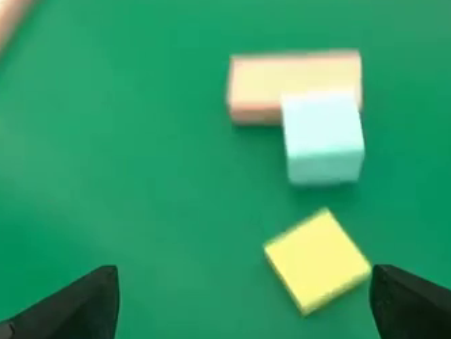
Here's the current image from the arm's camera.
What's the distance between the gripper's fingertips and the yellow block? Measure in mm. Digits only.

65

